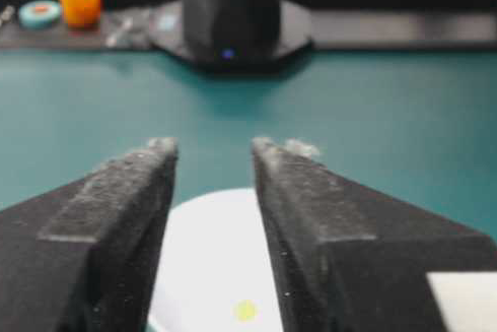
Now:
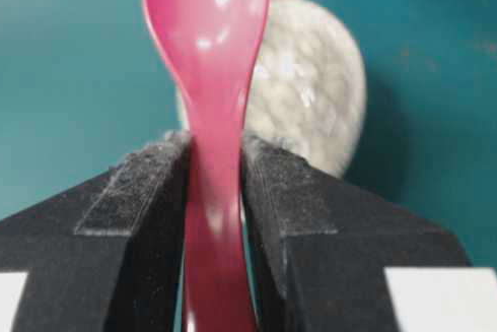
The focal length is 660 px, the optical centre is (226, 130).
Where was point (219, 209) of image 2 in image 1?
out of view
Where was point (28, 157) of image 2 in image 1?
out of view
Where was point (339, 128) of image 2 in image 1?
out of view
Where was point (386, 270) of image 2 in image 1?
on the gripper
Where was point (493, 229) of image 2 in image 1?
out of view
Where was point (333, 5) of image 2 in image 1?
out of view
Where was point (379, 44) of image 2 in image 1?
out of view
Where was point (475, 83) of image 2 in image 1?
out of view
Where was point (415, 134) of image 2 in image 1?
out of view
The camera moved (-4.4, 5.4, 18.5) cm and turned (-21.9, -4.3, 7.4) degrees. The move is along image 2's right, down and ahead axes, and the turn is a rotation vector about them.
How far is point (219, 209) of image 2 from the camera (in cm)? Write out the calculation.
Match in image 1: out of view, so can't triangulate
Estimated depth ≈ 15.5 cm
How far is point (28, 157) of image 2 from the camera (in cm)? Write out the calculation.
Match in image 1: out of view, so can't triangulate
Estimated depth ≈ 25.1 cm
